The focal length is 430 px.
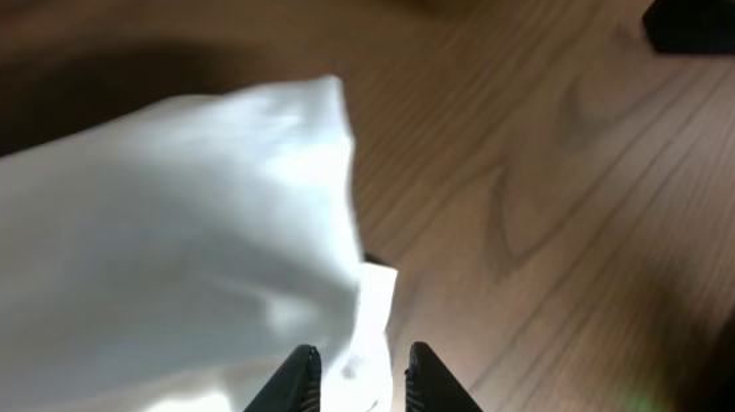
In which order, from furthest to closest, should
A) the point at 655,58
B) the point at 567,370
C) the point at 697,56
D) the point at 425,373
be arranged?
the point at 655,58, the point at 567,370, the point at 697,56, the point at 425,373

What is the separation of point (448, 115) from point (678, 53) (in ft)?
0.35

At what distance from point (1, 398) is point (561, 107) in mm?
294

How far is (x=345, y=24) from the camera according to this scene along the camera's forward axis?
0.21 m

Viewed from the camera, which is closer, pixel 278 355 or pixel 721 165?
pixel 278 355

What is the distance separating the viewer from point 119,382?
0.525 ft

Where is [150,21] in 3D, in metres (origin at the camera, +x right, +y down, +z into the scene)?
(-0.094, -0.080, 0.183)

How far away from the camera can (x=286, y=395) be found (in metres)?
0.07

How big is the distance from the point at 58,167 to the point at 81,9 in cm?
6.8

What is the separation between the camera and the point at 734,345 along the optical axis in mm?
281

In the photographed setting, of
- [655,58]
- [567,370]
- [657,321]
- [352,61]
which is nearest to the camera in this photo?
[352,61]

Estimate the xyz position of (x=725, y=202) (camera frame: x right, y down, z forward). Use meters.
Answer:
(0.239, -0.002, 0.292)

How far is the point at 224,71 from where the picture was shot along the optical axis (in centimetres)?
19.1

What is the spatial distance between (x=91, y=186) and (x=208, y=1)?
96 mm

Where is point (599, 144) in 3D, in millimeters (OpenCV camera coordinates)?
(138, -37, 260)

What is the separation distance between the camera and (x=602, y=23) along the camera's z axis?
27.1cm

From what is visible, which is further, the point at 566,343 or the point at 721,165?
the point at 721,165

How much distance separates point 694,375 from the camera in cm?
26.7

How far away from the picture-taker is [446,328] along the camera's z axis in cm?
21.4

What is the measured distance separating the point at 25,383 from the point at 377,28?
0.700 ft

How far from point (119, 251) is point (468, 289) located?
161 millimetres

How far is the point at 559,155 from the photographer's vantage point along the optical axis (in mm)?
249

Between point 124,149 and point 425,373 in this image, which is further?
point 124,149
